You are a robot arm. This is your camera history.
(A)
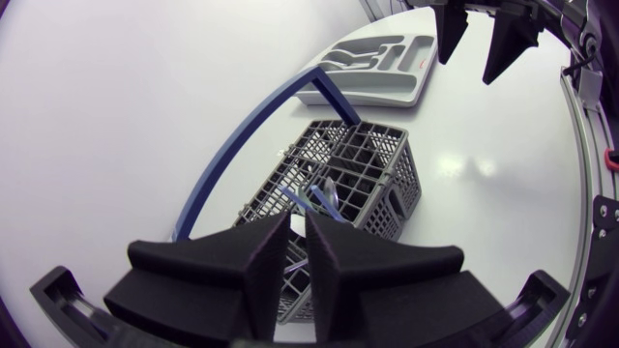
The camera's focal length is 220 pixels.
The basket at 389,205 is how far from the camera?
8.1 inches.

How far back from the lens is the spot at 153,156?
22.4 inches.

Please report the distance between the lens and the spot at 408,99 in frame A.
13.7 inches.

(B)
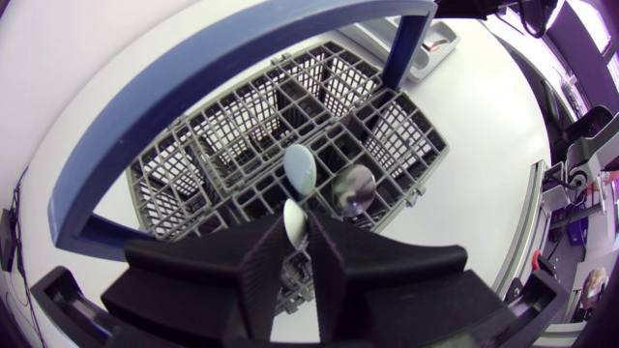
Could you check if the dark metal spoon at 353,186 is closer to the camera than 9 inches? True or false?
True.

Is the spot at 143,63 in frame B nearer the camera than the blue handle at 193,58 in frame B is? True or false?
False.

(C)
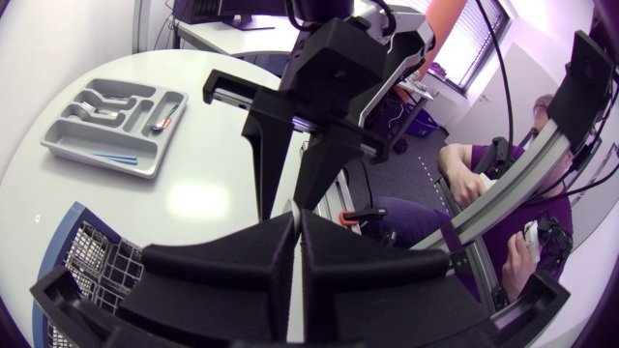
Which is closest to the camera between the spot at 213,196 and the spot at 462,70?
The spot at 213,196.

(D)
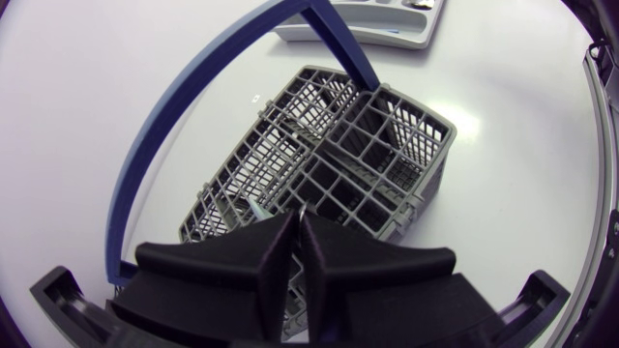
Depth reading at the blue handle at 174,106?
2.8 inches.

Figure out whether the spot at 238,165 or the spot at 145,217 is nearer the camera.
The spot at 238,165.

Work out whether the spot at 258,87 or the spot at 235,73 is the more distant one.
The spot at 235,73.

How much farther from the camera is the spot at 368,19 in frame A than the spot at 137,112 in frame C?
27.7 inches.

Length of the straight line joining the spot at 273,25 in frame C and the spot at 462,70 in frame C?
117.8 inches.

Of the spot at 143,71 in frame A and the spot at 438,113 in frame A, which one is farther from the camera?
The spot at 143,71 in frame A.

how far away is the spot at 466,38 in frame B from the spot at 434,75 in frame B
12.0 inches.

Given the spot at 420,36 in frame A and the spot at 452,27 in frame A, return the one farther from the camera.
The spot at 420,36 in frame A.

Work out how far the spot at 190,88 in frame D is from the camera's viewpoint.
2.8 inches.

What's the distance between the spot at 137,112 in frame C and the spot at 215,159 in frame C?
9.6 inches.

